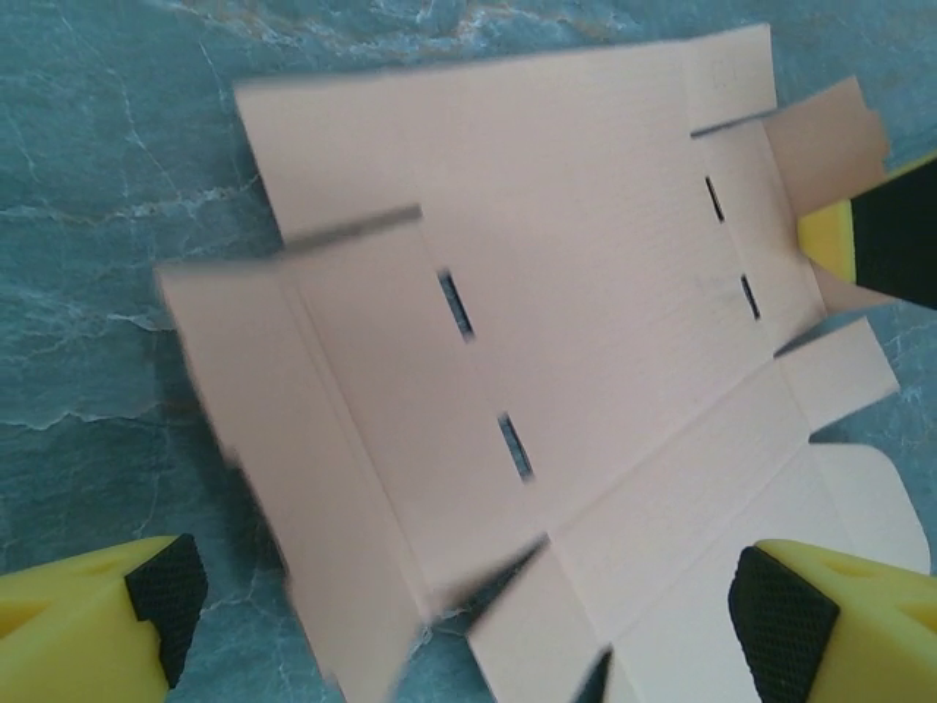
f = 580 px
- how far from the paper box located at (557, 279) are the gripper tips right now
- 11.5 cm from the fingertips.
